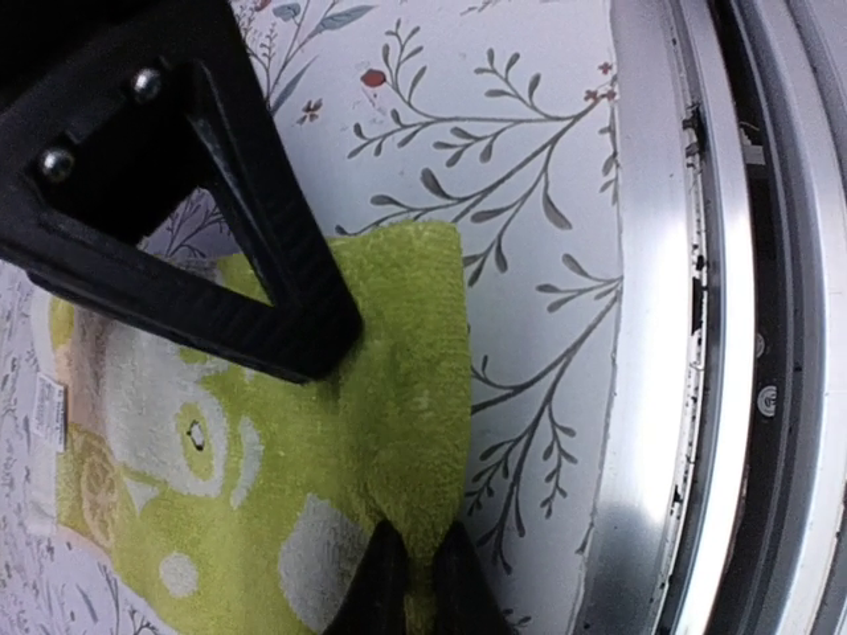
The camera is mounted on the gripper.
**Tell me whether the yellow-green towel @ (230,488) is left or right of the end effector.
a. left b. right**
a

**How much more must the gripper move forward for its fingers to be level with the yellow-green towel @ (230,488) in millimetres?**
18 mm

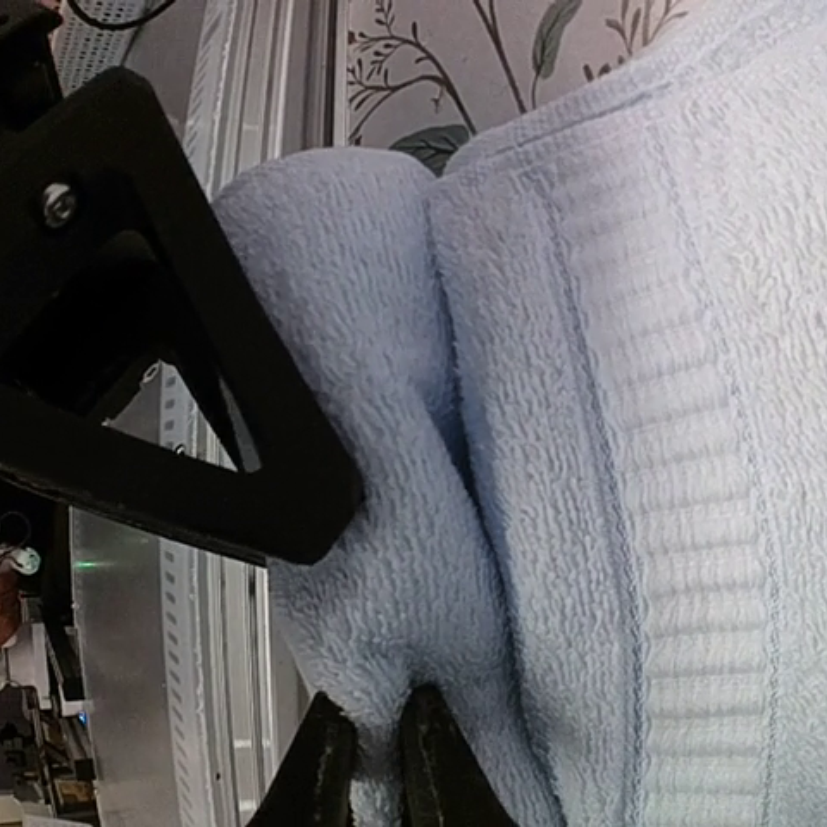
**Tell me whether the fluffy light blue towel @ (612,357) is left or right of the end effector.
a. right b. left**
a

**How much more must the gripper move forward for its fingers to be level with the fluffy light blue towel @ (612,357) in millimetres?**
13 mm

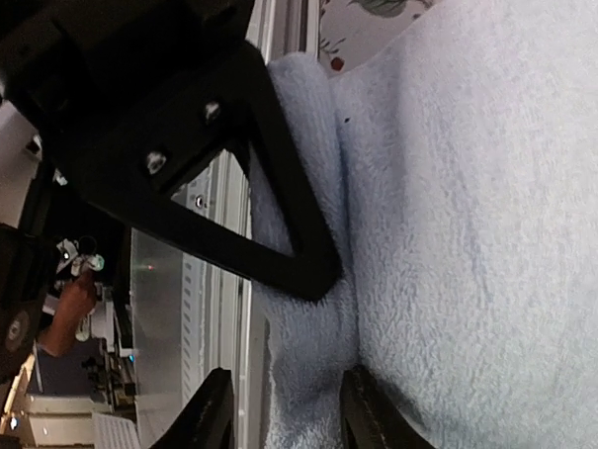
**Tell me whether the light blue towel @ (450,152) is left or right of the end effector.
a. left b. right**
b

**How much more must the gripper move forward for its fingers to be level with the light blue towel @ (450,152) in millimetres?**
16 mm

